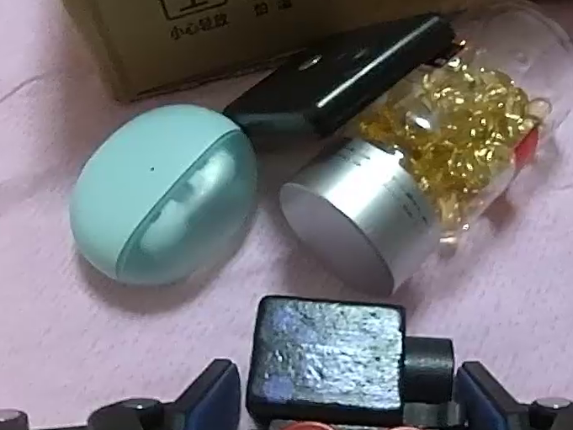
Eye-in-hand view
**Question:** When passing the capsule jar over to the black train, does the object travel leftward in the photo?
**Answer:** yes

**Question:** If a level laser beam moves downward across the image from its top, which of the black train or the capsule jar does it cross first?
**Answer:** the capsule jar

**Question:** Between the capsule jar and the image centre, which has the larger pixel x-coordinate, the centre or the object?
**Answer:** the object

